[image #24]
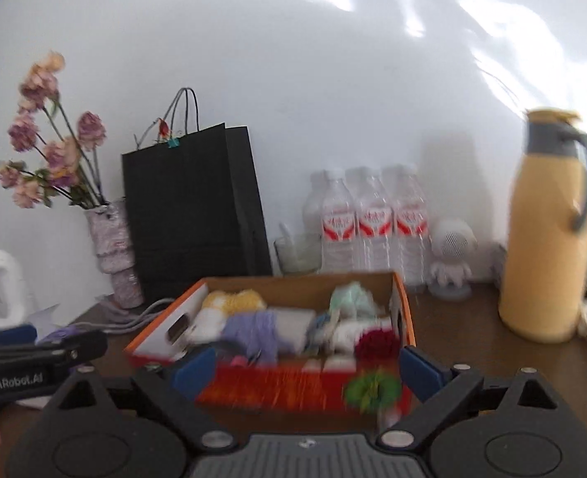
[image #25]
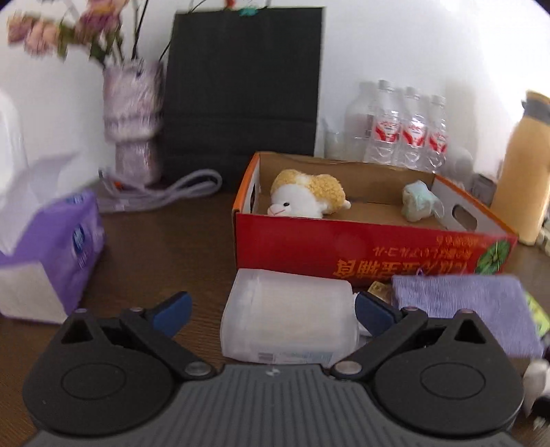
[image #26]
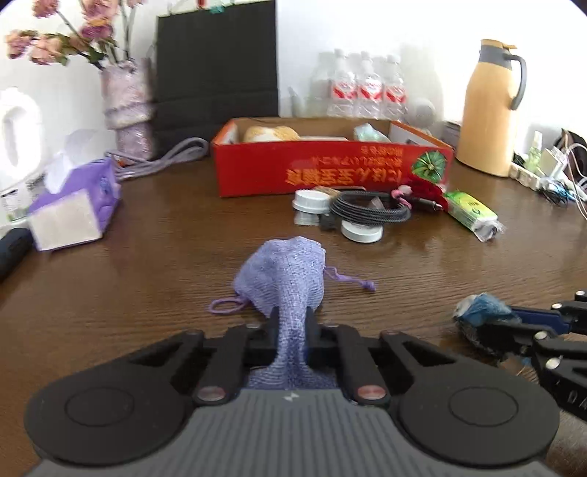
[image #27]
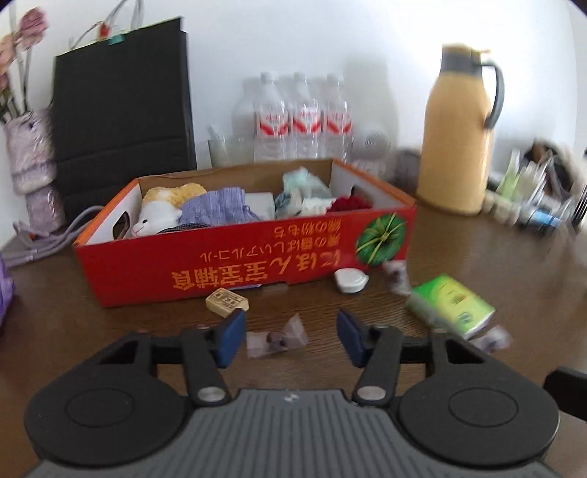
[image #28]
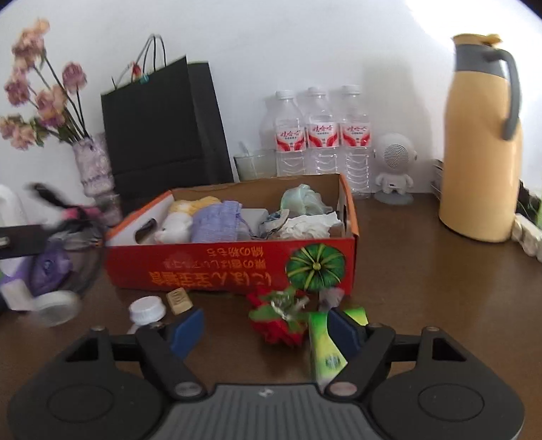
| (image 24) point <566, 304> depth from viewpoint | 28.9 cm |
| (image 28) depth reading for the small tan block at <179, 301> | 26.8 cm |
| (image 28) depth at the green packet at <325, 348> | 17.9 cm |
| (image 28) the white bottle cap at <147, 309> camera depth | 24.8 cm |
